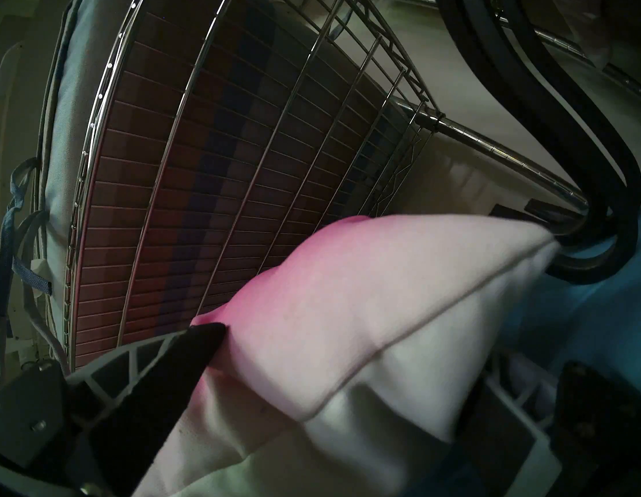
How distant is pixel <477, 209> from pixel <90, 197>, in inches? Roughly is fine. 23 inches.
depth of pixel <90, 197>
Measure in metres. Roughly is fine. 0.17 metres.
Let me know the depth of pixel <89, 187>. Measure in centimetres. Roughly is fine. 16 centimetres.
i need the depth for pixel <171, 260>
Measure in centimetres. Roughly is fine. 27 centimetres.
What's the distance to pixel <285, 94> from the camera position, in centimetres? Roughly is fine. 26 centimetres.
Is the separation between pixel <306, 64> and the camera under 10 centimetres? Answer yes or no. No.
